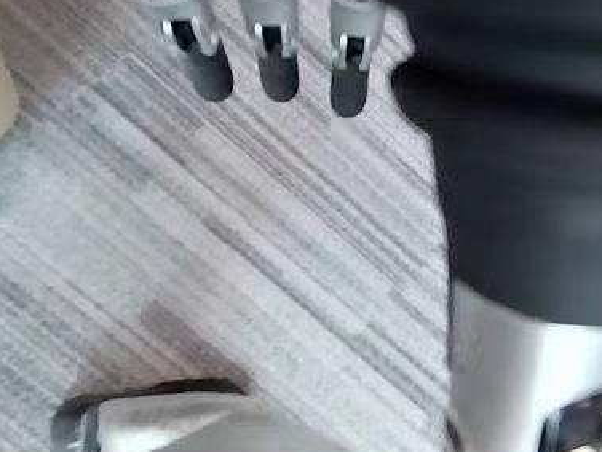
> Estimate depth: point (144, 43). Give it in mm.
Approximately 569 mm.
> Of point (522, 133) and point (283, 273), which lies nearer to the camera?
Closer: point (522, 133)
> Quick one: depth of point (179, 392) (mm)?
Somewhere near 558 mm.
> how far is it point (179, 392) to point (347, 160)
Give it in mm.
Roughly 332 mm in a straight line.
